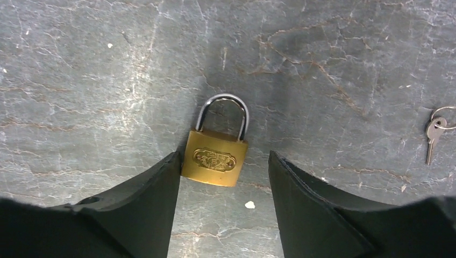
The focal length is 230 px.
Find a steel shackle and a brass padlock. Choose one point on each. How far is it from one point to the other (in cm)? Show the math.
Steel shackle: pixel (220, 97), depth ≈ 14.2 cm
Brass padlock: pixel (215, 150), depth ≈ 13.9 cm
Gap across the image ≈ 3.2 cm
Depth gap = 14.2 - 13.9 = 0.3 cm
Distance = √(gap across the image² + depth gap²) = √(3.2² + 0.3²) = 3.2 cm
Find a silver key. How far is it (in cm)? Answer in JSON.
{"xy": [434, 131], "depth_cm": 15.3}
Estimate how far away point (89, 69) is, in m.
0.134
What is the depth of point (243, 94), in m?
0.141
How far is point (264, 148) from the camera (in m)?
0.153
